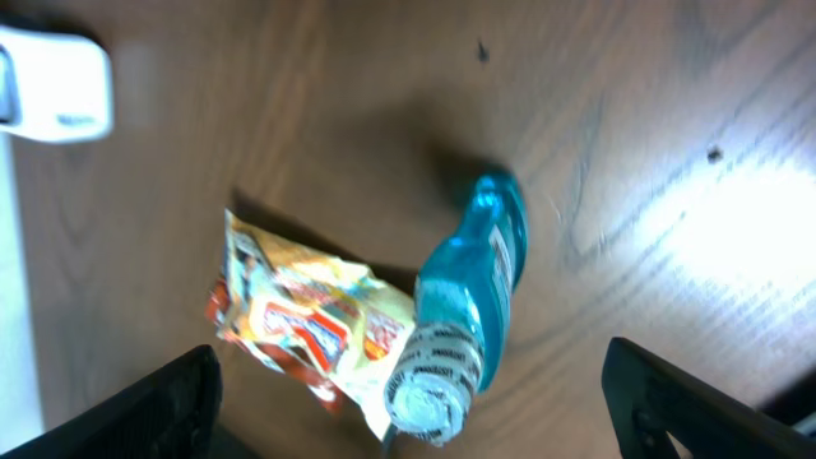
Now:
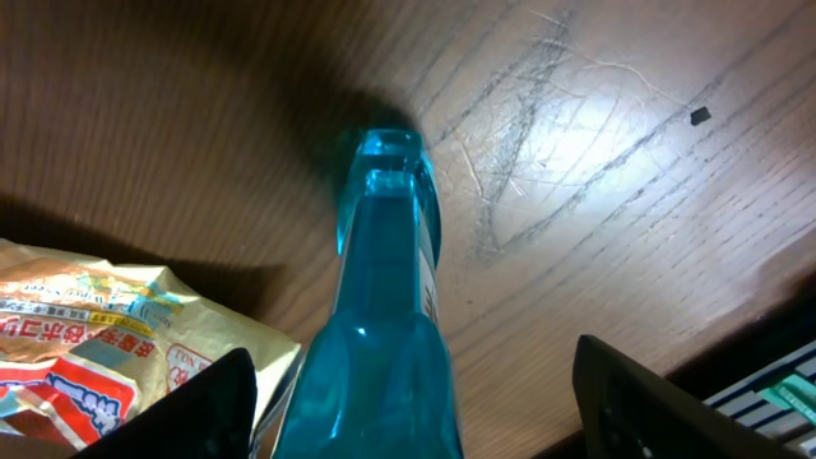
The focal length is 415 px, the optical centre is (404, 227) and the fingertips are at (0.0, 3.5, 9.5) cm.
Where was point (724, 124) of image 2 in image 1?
[738, 162]
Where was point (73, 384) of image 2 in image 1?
[319, 325]
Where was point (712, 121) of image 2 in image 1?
[726, 161]
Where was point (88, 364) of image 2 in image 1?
[327, 315]
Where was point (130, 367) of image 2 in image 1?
[346, 321]
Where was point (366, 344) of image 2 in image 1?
[461, 246]
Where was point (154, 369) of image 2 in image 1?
[359, 322]
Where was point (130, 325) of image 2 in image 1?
[348, 299]
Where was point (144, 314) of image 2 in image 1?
[355, 292]
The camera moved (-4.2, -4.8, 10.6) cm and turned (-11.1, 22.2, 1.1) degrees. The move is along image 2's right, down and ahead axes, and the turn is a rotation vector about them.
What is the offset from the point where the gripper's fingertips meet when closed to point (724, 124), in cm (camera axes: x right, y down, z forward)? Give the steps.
Match in image 1: (738, 162)
Lens distortion: small
Corrected for the turn = (738, 162) rotated by (11.1, -22.2, -1.1) degrees = (535, 92)
Parallax in x = 535 - 724 = -189 px
Pixels from centre = 535 - 404 = 131 px
Depth = (focal length * move right - pixels from centre * move ahead) / parallax = (415 * (-4.2) - 131 * 10.6) / (-189) = (-1743 - 1388.6) / (-189) = -3131.6 / (-189) = 16.6 cm
Right of the camera: about 13.0 cm
Down from the camera: about -4.2 cm
Offset = (right, down, depth) - fingertips = (13.0, -4.2, 16.6) - (0.0, 3.5, 9.5) = (13.0, -7.7, 7.1) cm
Between the fingers? no
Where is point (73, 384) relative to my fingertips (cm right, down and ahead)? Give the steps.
Match in image 1: (319, 325)
Lens distortion: small
Corrected for the turn = (319, 325) rotated by (11.1, -22.2, -1.1) degrees = (133, 255)
Parallax in y = 255 - 384 = -129 px
Pixels from centre = 255 - 227 = 28 px
Depth = (focal length * move down - pixels from centre * move ahead) / parallax = (415 * (-4.8) - 28 * 10.6) / (-129) = (-1992 - 296.8) / (-129) = -2288.8 / (-129) = 17.7 cm
Right of the camera: about -14.3 cm
Down from the camera: about 6.8 cm
Offset = (right, down, depth) - fingertips = (-14.3, 6.8, 17.7) - (0.0, 3.5, 9.5) = (-14.3, 3.3, 8.2) cm
Between the fingers? no
